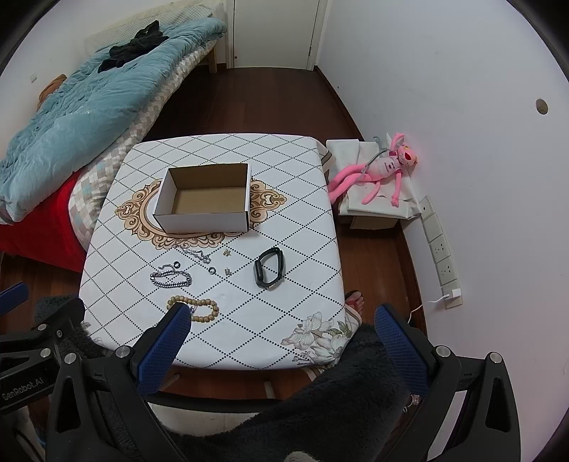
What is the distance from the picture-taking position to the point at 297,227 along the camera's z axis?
43.8 centimetres

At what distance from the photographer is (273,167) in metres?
0.51

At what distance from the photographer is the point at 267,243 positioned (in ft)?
1.37

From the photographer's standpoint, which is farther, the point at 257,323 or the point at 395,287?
the point at 395,287

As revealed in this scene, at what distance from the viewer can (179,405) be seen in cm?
28.5

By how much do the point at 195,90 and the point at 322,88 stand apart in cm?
113.4

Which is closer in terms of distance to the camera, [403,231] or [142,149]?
[142,149]

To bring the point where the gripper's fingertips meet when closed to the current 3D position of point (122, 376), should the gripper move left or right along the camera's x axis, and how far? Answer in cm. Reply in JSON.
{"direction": "left", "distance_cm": 5.5}

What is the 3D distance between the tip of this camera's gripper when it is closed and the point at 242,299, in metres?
0.26

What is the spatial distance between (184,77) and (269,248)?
117.6 centimetres

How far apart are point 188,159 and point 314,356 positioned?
52.8cm

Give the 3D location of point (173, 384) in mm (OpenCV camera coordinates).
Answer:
(-402, 526, 609)

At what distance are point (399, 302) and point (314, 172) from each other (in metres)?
0.69

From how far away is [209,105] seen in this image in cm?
134.6

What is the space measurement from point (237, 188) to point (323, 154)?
315 millimetres

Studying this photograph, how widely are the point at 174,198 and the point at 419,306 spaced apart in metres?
0.95

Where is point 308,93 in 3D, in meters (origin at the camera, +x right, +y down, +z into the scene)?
(0.216, -1.239, 1.532)

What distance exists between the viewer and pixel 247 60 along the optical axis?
5.491 feet

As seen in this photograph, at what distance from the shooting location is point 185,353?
1.022 ft

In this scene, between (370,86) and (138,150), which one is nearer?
(138,150)

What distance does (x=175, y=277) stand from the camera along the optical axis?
36.8 cm

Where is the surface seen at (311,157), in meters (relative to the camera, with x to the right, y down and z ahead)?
(0.074, -0.216, 0.533)

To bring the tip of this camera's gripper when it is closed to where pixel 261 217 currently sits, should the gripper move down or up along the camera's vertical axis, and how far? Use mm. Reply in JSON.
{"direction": "up", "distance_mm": 86}

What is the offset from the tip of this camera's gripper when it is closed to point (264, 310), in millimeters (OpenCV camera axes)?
(-32, 80, 232)

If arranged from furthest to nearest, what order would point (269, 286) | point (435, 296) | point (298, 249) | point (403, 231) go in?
point (403, 231) > point (435, 296) > point (298, 249) > point (269, 286)

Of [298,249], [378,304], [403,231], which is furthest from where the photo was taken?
[403,231]

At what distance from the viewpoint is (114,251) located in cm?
37.2
